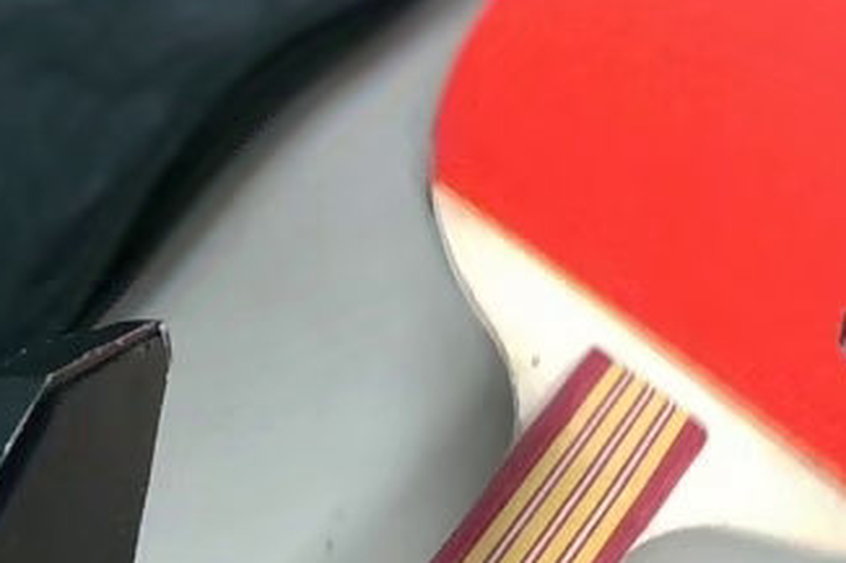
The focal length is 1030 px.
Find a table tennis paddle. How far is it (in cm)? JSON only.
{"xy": [795, 81], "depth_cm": 21.9}
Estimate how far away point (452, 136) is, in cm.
21.3
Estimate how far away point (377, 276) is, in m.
0.208
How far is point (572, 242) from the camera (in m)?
0.205
